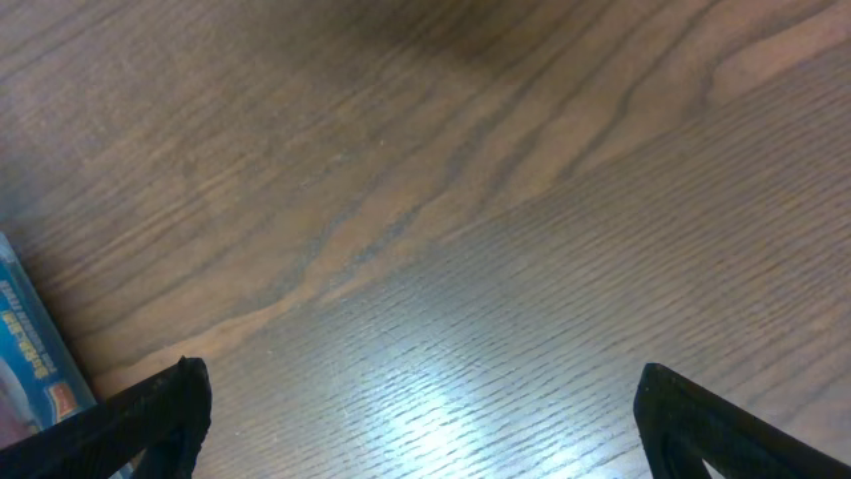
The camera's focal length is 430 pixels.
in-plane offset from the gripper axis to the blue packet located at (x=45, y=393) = 21 centimeters left; 11 centimeters down
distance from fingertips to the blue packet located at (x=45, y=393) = 26 centimeters
